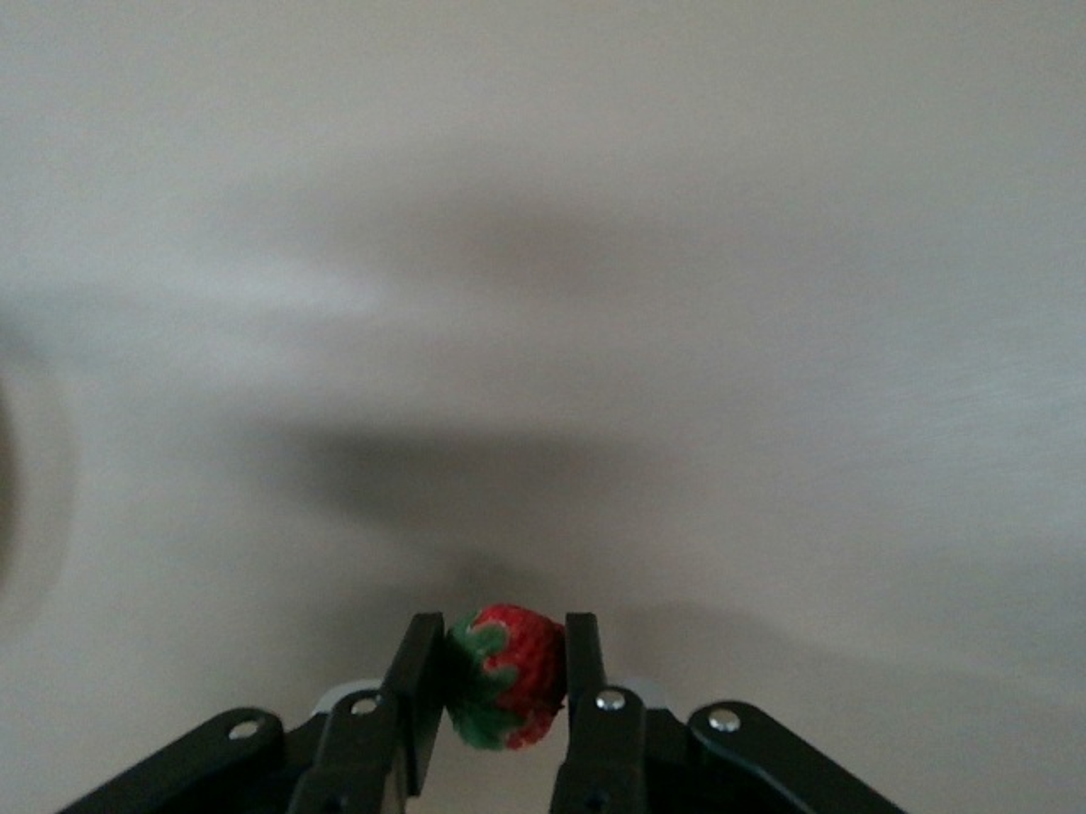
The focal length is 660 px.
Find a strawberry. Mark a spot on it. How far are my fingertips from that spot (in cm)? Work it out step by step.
Where the fingertips would meet: pixel (504, 648), depth ~ 16.4 cm
Strawberry: pixel (508, 679), depth ~ 14.3 cm
Forward = object depth - fingertip depth = 14.3 - 16.4 = -2.1 cm
Right of the fingertips ~ 0.2 cm
Down from the fingertips ~ -0.1 cm
Straight-line distance = sqrt(forward**2 + right**2 + down**2) = sqrt((-2.1)**2 + 0.2**2 + (-0.1)**2) = 2.1 cm
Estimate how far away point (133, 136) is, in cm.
29.7
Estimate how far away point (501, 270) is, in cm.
24.9
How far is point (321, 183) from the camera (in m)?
0.271
